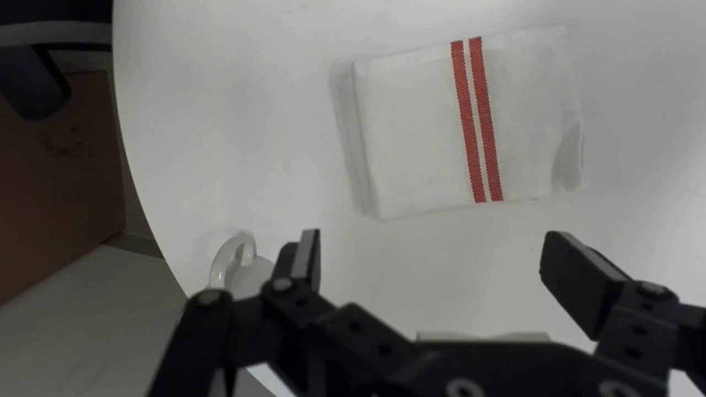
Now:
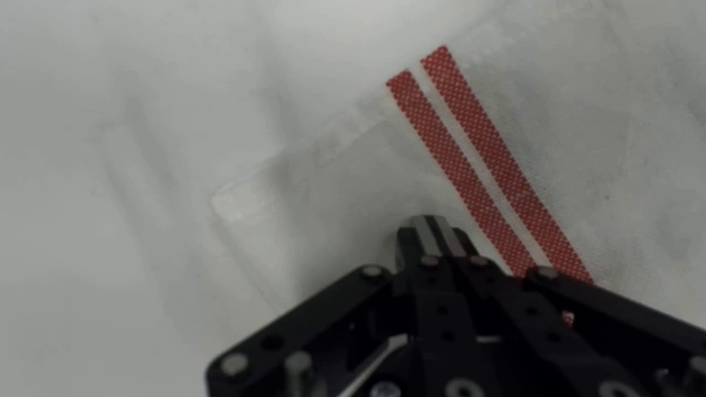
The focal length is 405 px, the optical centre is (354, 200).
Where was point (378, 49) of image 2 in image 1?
[456, 30]
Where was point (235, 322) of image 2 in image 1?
[321, 141]
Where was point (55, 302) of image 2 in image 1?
[223, 95]
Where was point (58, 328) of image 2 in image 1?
[216, 110]
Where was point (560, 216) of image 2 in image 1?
[501, 140]
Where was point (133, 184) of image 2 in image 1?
[303, 47]
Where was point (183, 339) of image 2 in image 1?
[287, 141]
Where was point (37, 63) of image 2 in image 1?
out of view
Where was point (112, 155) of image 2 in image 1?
[299, 27]
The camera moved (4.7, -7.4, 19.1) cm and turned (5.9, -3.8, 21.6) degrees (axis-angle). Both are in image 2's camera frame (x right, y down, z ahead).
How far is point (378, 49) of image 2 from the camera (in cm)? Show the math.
Same point in image 1: (456, 30)
Lens distortion: small
Corrected for the turn = (456, 30) rotated by (-5.9, 3.8, -21.6) degrees = (419, 45)
Shift in x = 419 - 378 = 41 px
Pixels from centre = 419 - 354 = 65 px
Depth = (focal length · move right - pixels from centre · move ahead) / shift = (405 · 4.7 - 65 · 19.1) / 41 = (1903.5 - 1241.5) / 41 = 662 / 41 = 16.1 cm
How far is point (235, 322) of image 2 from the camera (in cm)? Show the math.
Same point in image 1: (321, 141)
Lens distortion: small
Corrected for the turn = (321, 141) rotated by (-5.9, 3.8, -21.6) degrees = (336, 193)
Shift in y = 193 - 322 = -129 px
Pixels from centre = 193 - 200 = -7 px
Depth = (focal length · move down - pixels from centre · move ahead) / shift = (405 · (-7.4) - (-7) · 19.1) / (-129) = (-2997 - (-133.7)) / (-129) = -2863.3 / (-129) = 22.2 cm
